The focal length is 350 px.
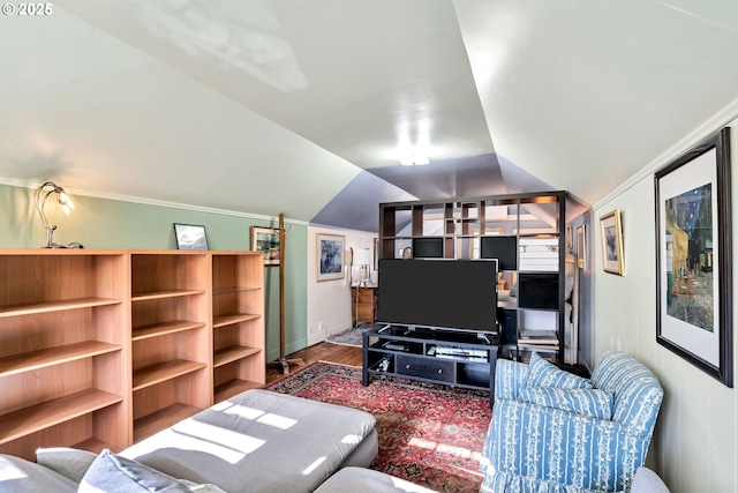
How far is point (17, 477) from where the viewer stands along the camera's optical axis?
1.05 m

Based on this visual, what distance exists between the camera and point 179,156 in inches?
113

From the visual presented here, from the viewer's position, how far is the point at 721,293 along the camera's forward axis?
1.12m

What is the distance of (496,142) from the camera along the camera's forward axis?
306 cm

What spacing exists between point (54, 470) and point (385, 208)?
3.50m

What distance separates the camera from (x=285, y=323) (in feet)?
16.3

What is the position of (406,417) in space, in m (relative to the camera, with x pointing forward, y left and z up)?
(3.09, -0.33, -1.50)

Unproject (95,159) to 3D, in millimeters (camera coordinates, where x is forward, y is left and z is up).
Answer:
(2500, 1949, 616)

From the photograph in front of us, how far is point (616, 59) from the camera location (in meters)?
1.12

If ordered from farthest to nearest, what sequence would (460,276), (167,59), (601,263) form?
(460,276), (601,263), (167,59)

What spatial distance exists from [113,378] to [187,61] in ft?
7.55

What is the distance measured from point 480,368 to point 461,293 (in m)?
0.79

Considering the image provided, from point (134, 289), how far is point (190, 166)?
115 cm

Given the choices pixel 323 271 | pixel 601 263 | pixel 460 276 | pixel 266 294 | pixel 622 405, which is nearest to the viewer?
pixel 622 405

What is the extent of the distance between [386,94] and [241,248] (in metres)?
2.82

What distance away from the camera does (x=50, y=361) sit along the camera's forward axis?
2193 mm

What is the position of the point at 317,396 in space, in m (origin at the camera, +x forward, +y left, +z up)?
(3.52, 0.51, -1.50)

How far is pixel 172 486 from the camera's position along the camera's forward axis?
3.11 feet

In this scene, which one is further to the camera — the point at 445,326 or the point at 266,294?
the point at 266,294

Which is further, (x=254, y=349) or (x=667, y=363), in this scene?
(x=254, y=349)

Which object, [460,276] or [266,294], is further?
[266,294]

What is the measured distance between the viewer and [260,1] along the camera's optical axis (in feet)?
4.55

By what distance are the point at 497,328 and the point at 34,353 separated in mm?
3686
